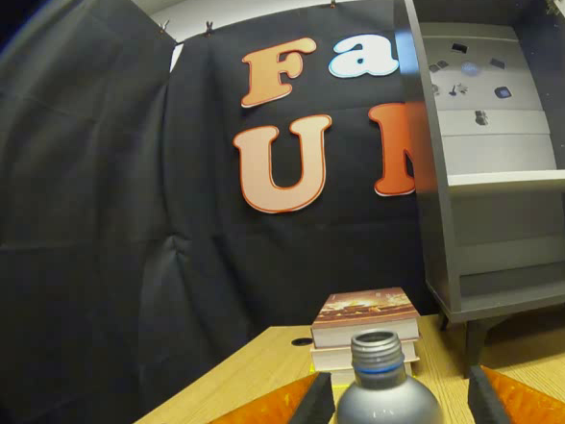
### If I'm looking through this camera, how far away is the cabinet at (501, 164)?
0.563 m.

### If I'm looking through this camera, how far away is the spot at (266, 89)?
0.961 m.

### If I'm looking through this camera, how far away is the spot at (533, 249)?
0.508 m.

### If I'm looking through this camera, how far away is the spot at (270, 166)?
0.916 m.

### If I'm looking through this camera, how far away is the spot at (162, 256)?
0.918 m.

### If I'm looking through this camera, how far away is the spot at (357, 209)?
0.808 m.

